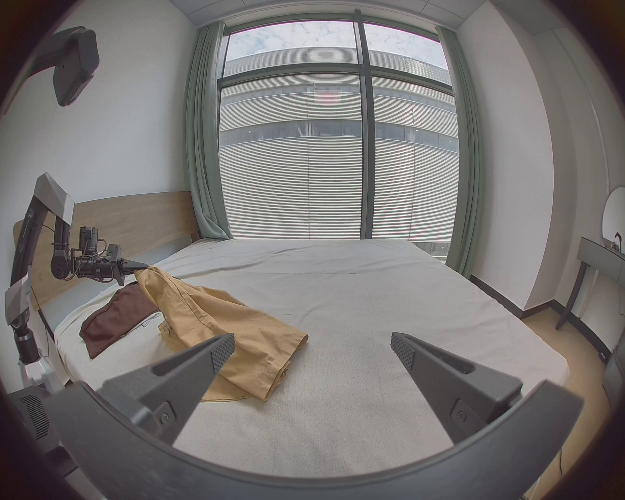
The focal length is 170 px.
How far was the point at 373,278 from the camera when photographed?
73.7 centimetres

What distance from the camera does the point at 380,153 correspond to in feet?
4.134

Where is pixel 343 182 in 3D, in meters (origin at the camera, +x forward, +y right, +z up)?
(1.438, 0.277, 0.604)

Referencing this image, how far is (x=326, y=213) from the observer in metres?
1.509

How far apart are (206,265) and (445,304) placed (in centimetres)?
117.1

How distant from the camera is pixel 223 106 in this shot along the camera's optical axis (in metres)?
1.213

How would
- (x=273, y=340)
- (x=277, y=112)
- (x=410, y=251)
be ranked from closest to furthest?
(x=273, y=340)
(x=410, y=251)
(x=277, y=112)

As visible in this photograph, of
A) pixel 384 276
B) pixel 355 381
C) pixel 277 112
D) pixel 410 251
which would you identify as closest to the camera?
pixel 355 381

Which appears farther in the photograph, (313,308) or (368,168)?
(368,168)

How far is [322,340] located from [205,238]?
149.0cm

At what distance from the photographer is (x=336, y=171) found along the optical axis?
1.410 m

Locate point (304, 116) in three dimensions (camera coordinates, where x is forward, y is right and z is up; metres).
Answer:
(1.260, -0.069, 1.182)

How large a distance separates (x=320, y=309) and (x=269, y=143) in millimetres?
1445

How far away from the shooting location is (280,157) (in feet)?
4.468

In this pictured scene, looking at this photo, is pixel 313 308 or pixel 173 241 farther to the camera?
pixel 173 241

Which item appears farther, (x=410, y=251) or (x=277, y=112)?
(x=277, y=112)

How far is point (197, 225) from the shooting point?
4.705 ft

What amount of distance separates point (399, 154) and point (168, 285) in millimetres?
1709

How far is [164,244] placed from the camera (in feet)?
3.451

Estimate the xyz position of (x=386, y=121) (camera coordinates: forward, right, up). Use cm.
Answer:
(117.5, 64.3, 111.8)

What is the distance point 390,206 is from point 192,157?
71.81 inches

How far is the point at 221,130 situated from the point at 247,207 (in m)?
0.817

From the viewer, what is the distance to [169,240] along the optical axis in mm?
1101
